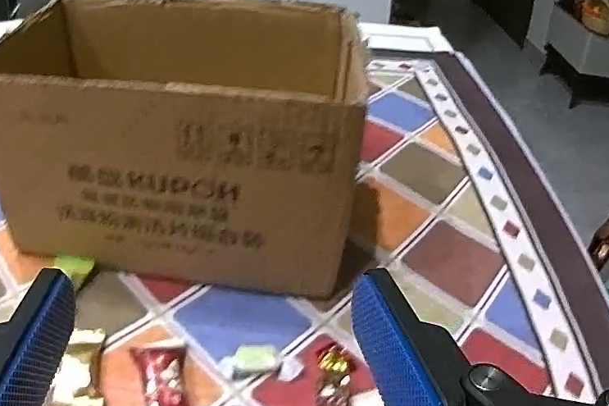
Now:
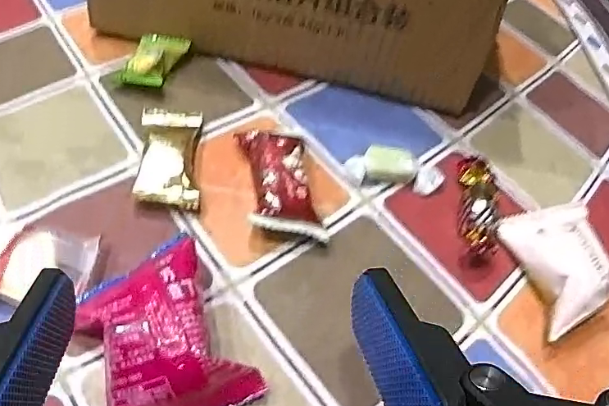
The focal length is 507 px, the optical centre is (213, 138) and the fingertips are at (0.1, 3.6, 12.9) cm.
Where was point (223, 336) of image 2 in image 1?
out of view
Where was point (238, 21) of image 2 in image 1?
[127, 247]
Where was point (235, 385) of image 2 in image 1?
out of view
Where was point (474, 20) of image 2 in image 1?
[320, 234]
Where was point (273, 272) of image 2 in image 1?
out of view
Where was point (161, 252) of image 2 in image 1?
out of view
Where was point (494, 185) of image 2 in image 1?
[349, 367]
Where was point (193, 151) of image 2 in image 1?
[98, 363]
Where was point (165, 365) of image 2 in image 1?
out of view
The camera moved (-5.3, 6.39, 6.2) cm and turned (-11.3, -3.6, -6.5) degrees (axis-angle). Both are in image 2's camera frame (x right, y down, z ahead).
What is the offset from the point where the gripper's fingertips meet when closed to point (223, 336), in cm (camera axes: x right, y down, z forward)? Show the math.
Same point in image 1: out of view, so can't triangulate
Depth ≈ 17.8 cm
Right of the camera ≈ 0.4 cm
Down from the camera ≈ 7.4 cm
From the fingertips = (right, down, depth) - fingertips = (0.4, 7.4, 17.8) - (0.1, 3.6, 12.9) = (0.3, 3.8, 4.9) cm
Between the fingers? no
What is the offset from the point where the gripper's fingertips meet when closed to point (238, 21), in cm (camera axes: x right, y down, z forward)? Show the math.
Same point in image 1: (127, 247)
Lens distortion: small
Without the rotation = (127, 247) rotated by (11.3, 3.6, 6.5) degrees = (155, 137)
Parallax in y = 137 - 21 = 116 px
Pixels from centre = 137 - 138 = -1 px
Depth = (focal length * move down - pixels from centre * move ahead) / parallax = (507 * 6.39 - (-1) * 6.2) / 116 = (3239.73 - (-6.2)) / 116 = 3245.93 / 116 = 28.0 cm
Right of the camera = (x - centre x) * depth / focal length = (238 - 213) * 28.0 / 507 = 1.4 cm
Down from the camera = (y - centre y) * depth / focal length = (21 - 138) * 28.0 / 507 = -6.5 cm
From the fingertips = (right, down, depth) - fingertips = (1.4, -6.5, 28.0) - (0.1, 3.6, 12.9) = (1.3, -10.1, 15.1) cm
Between the fingers? no
